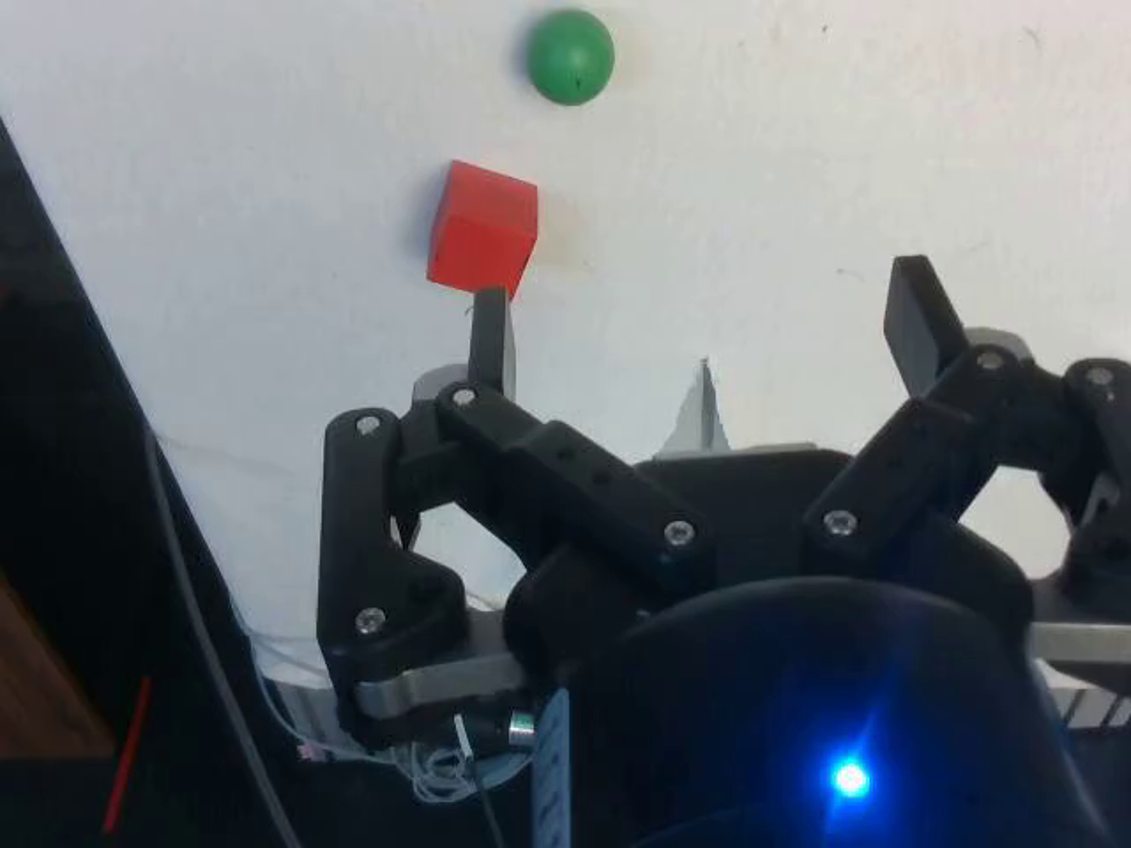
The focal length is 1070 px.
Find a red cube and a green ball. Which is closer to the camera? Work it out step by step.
Red cube: pixel (485, 230), depth: about 56.7 cm
Green ball: pixel (571, 57), depth: about 51.3 cm
Comparison: 51.3 < 56.7
Closer: green ball
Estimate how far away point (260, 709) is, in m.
1.083
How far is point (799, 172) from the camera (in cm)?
60.2
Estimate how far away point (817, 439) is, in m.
0.755
